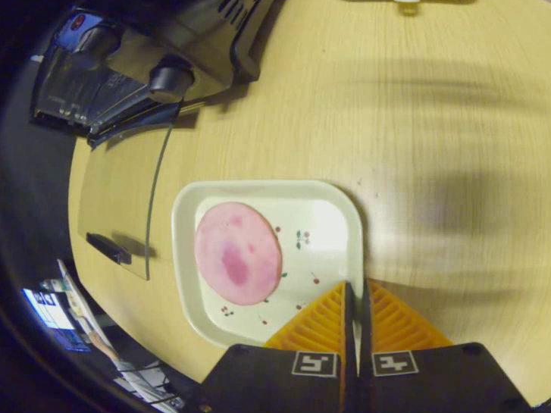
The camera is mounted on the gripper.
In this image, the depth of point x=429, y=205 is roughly 4.6in.
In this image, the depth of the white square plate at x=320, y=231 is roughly 5.9in.
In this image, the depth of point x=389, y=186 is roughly 5.1in.
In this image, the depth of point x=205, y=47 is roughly 5.1in.
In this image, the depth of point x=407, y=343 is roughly 2.9in.
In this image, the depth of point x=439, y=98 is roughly 4.4in.
